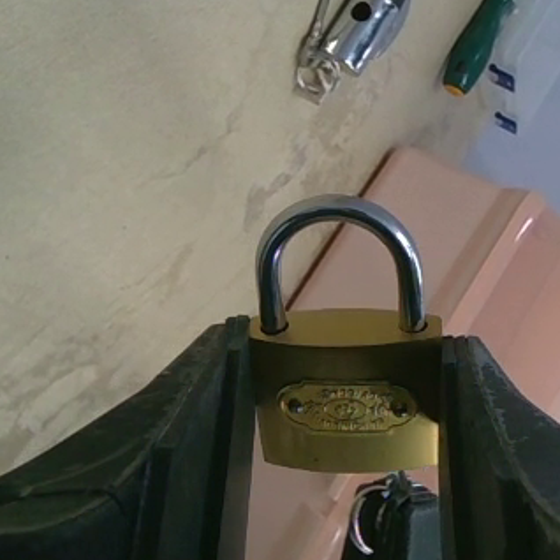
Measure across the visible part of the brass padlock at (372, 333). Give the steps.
Actual size ~ 3.4 cm
Opposite edges: (252, 333), (441, 333)
Size in pixels = 441 - 252 = 189 px
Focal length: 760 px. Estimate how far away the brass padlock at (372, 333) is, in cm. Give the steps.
Depth = focal length * actual size / size in pixels = 760 * 3.4 / 189 = 13.7 cm
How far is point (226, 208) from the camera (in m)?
0.383
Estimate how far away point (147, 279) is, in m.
0.351
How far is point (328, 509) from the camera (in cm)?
48.2
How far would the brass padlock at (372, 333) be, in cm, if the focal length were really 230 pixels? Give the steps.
Depth = focal length * actual size / size in pixels = 230 * 3.4 / 189 = 4.1 cm
